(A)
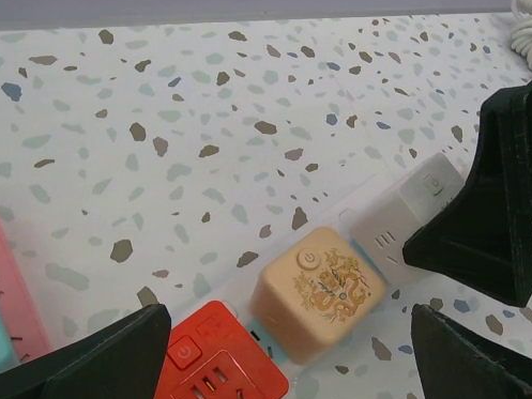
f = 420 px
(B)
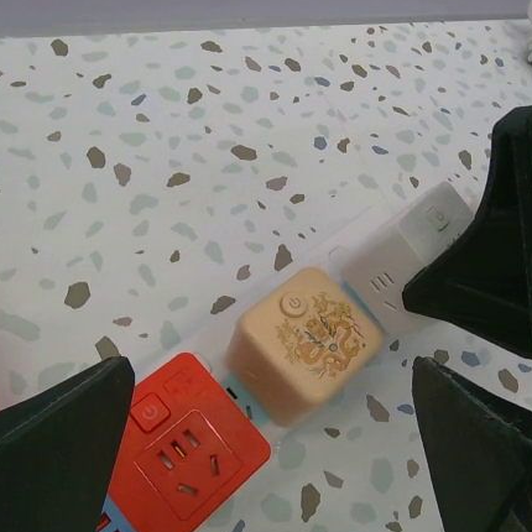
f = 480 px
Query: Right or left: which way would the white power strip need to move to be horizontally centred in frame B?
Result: left
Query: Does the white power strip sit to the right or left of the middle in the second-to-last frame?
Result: right
